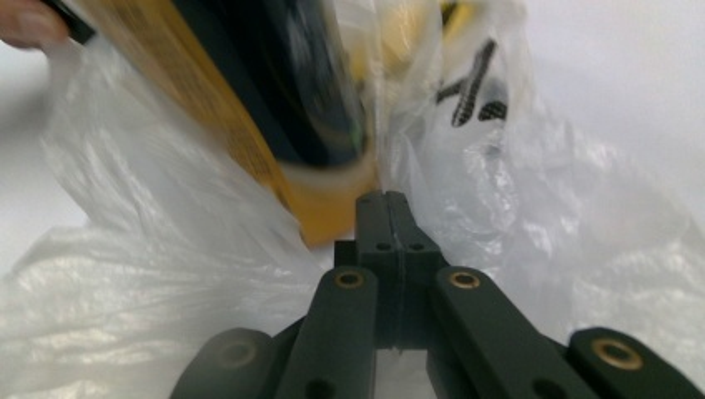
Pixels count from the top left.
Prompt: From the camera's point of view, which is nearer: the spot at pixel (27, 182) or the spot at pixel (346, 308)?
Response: the spot at pixel (346, 308)

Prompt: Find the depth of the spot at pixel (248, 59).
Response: around 9.0 centimeters

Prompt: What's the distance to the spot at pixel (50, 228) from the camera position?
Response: around 17.2 centimeters

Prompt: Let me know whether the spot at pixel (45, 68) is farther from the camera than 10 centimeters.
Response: yes

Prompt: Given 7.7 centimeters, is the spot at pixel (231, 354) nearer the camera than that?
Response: yes

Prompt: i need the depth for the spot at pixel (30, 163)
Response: around 19.4 centimeters

